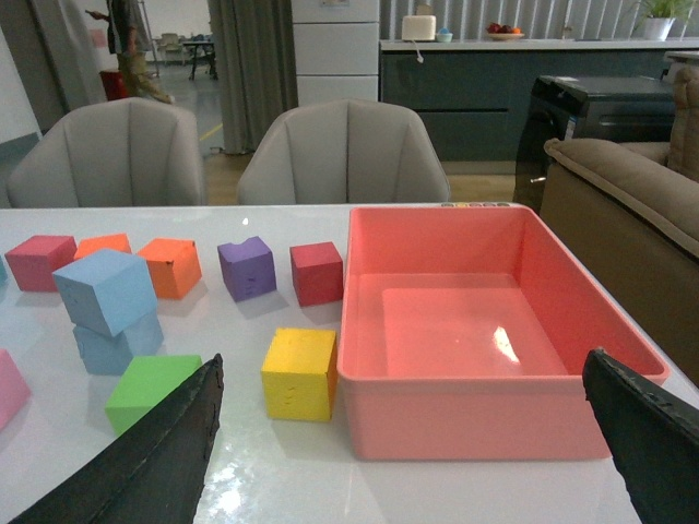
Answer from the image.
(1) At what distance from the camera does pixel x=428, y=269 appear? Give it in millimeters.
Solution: 635 mm
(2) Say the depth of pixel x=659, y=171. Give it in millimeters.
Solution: 1226 mm
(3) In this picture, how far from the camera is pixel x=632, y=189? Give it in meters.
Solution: 1.235 m
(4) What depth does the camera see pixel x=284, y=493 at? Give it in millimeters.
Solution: 352 mm
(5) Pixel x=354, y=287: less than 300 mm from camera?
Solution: No
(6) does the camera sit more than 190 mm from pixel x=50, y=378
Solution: Yes
